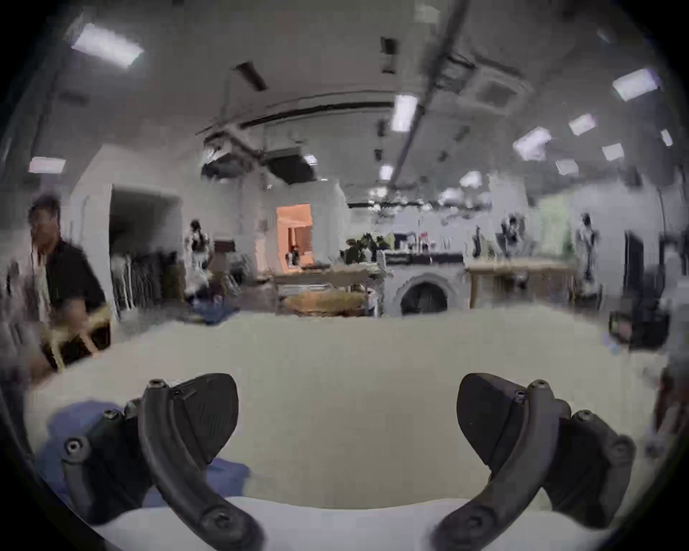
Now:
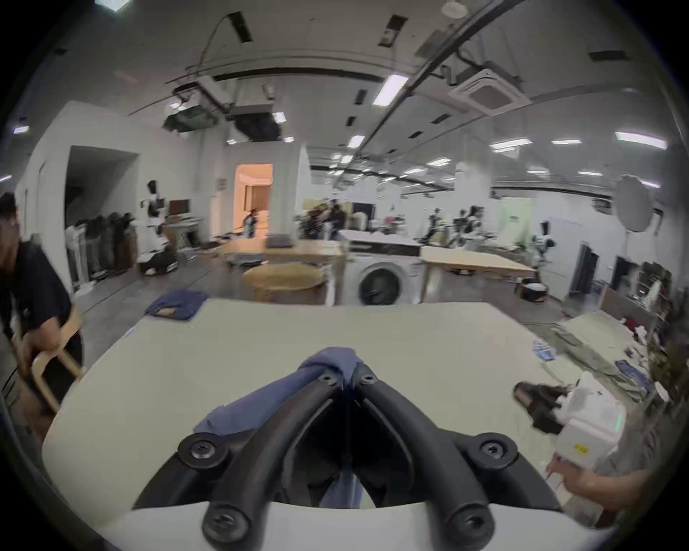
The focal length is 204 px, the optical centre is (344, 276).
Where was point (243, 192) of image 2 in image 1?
[286, 234]
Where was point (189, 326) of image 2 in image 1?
[213, 333]
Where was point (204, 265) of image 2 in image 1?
[250, 300]
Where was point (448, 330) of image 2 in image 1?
[501, 329]
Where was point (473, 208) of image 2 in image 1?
[512, 216]
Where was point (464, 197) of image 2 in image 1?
[502, 210]
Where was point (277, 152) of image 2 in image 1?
[313, 192]
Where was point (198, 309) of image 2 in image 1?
[227, 316]
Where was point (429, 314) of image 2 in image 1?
[478, 316]
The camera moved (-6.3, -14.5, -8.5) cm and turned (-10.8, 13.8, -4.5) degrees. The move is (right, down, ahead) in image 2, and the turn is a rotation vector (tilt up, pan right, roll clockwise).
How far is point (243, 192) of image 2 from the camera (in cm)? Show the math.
In image 1: (286, 234)
Lens distortion: too large to triangulate
Estimated depth ≈ 584.6 cm
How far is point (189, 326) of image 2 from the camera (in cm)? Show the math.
In image 1: (213, 333)
Lens distortion: too large to triangulate
Estimated depth ≈ 65.6 cm
